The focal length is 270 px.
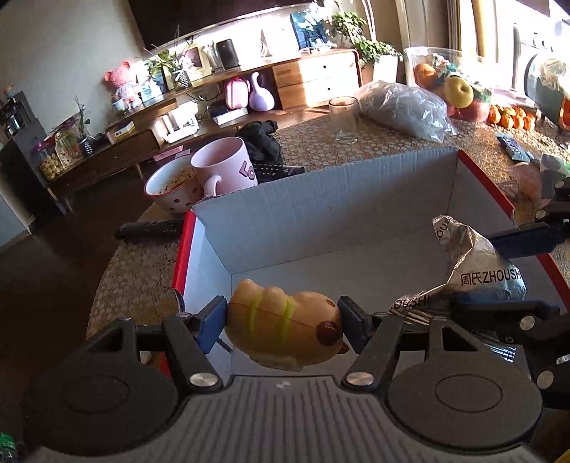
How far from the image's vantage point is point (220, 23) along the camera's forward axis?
4.125ft

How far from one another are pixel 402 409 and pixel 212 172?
333 millimetres

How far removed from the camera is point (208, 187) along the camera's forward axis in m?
0.320

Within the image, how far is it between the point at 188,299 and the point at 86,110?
7.282 ft

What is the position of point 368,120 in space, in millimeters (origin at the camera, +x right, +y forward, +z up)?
(187, 516, 252)

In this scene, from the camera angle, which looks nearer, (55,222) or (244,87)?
(244,87)

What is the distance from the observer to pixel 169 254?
14.52 inches

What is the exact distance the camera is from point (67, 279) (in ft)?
4.076

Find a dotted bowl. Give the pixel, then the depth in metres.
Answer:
(176, 192), 0.377 metres

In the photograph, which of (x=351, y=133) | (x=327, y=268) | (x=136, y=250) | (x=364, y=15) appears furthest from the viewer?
(x=364, y=15)

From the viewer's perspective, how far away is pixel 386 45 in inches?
49.03

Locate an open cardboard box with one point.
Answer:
(321, 199)

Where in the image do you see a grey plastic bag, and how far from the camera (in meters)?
(406, 107), 0.405 meters

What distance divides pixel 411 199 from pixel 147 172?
1.933 meters

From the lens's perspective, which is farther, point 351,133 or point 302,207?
point 351,133

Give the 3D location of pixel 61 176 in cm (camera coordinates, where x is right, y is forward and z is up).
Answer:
(-174.9, 153.7, 48.1)

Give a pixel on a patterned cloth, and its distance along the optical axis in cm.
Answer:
(374, 146), 44.2 cm

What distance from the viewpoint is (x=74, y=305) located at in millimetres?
1085

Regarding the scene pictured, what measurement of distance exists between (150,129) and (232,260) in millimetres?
1589

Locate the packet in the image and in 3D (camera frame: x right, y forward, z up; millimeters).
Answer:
(477, 267), at (104, 113, -16)

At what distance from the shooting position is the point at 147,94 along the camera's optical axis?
153.1cm

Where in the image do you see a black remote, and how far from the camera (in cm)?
(150, 230), 39.4 cm

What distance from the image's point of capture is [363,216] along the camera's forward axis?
27.2 cm
